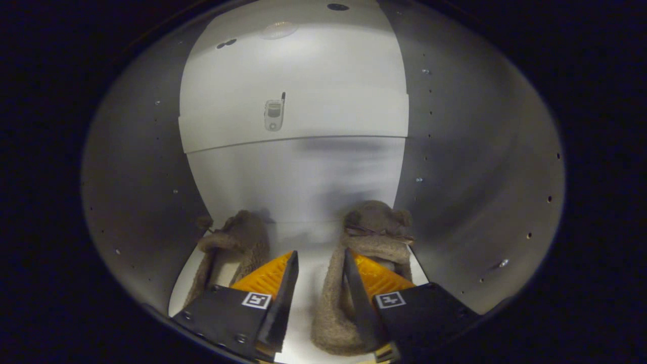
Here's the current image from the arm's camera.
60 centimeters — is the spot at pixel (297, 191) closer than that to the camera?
Yes.
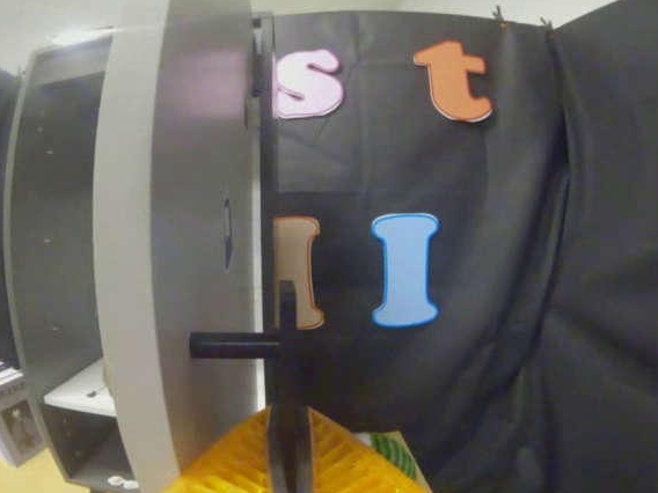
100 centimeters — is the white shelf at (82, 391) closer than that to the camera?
Yes.
